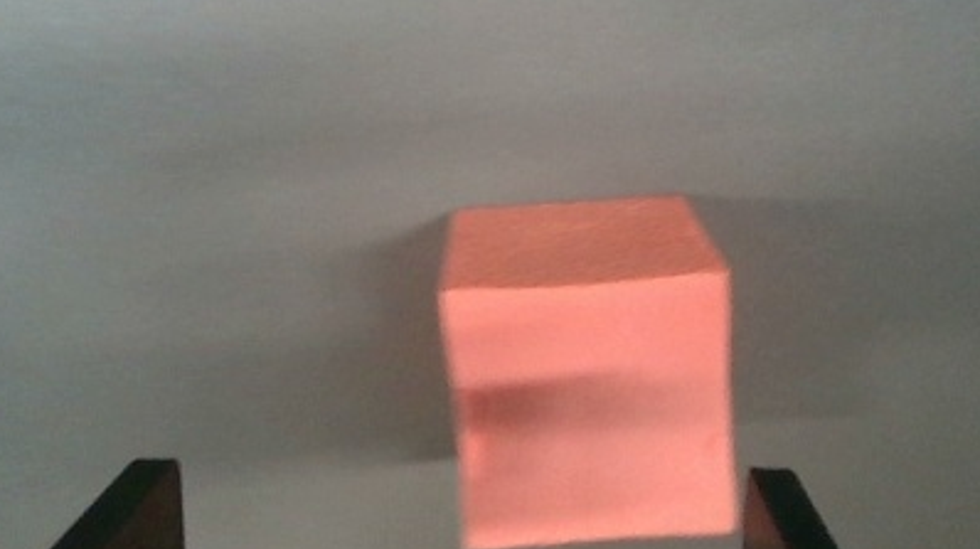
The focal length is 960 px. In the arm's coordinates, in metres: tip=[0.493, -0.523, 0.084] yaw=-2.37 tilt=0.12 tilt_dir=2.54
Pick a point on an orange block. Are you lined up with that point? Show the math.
Orange block: pixel (584, 368)
Where the gripper would land: (470, 439)
Offset right in the picture ≈ 0.023 m
Offset up in the picture ≈ 0.015 m
Picture right, in the arm's axes = (cos(yaw), sin(yaw)) = (cos(-2.37), sin(-2.37)) = (-0.717, -0.697)
Picture up, in the arm's axes = (-sin(yaw), cos(yaw)) = (0.697, -0.717)
Move = offset right × picture right + offset up × picture up = 0.023 × (-0.717, -0.697) + 0.015 × (0.697, -0.717) = (-0.006, -0.027) m
New position = tip + move = (0.493, -0.523) + (-0.006, -0.027) = (0.487, -0.550) m
Length of the move = √((-0.006)² + (-0.027)²) = 0.028 m
Lined up (within 0.02 m)? 0.028 ≥ 0.02, so no
